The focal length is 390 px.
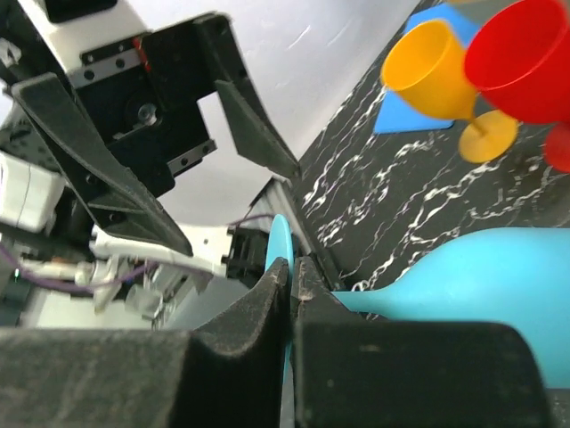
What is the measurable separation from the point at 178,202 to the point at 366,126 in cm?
43.9

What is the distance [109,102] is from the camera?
251mm

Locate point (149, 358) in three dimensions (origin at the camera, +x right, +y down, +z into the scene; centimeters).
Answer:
(-1.1, 1.2, 3.2)

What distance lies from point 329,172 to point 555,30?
1.494 ft

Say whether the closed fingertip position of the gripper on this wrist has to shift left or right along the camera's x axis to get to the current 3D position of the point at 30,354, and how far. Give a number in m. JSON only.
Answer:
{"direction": "left", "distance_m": 0.024}

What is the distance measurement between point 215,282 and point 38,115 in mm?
746

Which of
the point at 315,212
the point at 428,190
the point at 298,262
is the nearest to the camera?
the point at 298,262

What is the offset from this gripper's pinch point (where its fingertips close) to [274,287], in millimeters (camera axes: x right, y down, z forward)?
(-5, 1, -42)

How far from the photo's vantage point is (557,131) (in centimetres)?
40.2

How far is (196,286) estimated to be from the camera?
0.991m

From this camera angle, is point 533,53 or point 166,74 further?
point 533,53

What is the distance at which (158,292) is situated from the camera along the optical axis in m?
1.085

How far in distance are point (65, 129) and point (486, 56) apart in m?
0.340

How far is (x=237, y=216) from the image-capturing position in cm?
92.5

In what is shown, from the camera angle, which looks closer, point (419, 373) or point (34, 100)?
point (419, 373)

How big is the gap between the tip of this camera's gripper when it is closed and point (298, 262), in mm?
15

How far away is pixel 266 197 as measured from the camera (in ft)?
2.916

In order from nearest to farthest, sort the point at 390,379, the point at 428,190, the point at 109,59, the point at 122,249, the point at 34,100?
the point at 390,379 < the point at 34,100 < the point at 109,59 < the point at 428,190 < the point at 122,249

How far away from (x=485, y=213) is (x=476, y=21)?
26.0 centimetres

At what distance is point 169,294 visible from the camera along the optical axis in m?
1.086

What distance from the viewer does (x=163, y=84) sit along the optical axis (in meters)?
0.259

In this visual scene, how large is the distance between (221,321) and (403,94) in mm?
370

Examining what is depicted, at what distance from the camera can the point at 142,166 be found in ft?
0.892

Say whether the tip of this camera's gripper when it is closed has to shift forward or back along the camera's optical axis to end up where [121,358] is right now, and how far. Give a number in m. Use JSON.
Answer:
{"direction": "back", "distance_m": 0.117}

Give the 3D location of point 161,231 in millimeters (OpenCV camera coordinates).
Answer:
(-70, 10, 227)

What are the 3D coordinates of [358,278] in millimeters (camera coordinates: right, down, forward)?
(108, 95, 559)
